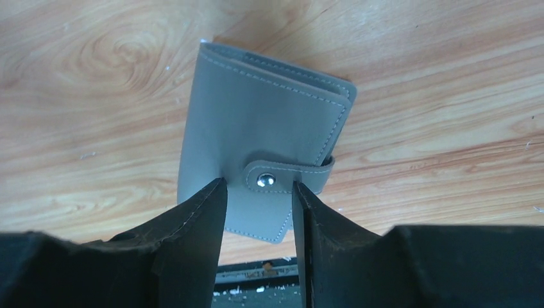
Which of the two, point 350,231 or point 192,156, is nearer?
point 350,231

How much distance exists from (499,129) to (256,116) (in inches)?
5.01

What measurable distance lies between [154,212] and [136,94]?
8.9cm

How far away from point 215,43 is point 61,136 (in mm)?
119

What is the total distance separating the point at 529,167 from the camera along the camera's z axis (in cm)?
15.2

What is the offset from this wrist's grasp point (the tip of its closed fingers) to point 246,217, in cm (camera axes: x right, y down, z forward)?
(-0.8, 2.1, 1.7)

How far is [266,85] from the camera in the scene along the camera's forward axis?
130 millimetres

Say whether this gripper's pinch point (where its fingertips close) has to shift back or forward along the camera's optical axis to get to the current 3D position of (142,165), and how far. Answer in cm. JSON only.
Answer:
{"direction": "forward", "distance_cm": 2.8}

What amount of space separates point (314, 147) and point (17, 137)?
7.44 inches

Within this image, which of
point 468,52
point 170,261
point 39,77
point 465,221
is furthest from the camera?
point 465,221

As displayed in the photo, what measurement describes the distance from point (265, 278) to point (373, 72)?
185 millimetres

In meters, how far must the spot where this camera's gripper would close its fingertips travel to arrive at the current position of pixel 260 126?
0.032

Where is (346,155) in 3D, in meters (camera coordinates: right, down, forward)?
(0.045, 0.002, 0.159)

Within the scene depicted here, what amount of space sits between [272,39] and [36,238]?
0.121m

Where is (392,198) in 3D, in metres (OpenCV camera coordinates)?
(0.077, 0.029, 0.172)

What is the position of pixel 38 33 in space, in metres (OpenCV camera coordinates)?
(-0.119, -0.061, 0.140)

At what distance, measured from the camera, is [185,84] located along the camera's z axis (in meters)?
0.147

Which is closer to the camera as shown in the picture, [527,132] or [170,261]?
[170,261]

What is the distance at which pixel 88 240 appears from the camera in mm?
222

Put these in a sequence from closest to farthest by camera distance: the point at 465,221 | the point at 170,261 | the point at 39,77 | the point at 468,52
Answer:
the point at 170,261 → the point at 468,52 → the point at 39,77 → the point at 465,221

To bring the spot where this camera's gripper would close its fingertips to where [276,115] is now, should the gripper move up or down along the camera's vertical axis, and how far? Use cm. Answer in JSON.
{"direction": "up", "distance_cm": 3.6}

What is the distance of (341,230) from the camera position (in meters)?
0.080

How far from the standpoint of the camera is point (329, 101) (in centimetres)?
13.2

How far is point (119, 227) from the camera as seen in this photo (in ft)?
0.690

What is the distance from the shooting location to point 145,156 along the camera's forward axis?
17.4 cm

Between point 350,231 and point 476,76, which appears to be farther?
point 476,76

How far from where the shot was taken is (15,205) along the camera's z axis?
20.8 cm
